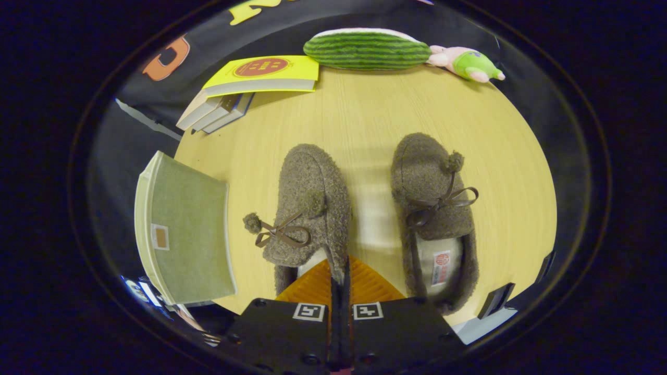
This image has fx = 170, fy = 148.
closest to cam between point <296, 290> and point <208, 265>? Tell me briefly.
Point <296, 290> is the nearer one.
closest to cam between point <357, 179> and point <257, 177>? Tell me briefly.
Point <357, 179> is the nearer one.
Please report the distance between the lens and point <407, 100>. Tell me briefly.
The camera is 25.7 cm from point <407, 100>.
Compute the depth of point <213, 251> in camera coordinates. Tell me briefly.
Estimated at 22.6 cm.
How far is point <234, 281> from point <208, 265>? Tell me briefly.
Somewhere around 8.2 cm.
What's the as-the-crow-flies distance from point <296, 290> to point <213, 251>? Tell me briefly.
Just about 24.2 cm.
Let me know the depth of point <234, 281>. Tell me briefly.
It's roughly 25.4 cm from the lens.
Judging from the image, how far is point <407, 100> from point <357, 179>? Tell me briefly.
Estimated: 20.5 cm.
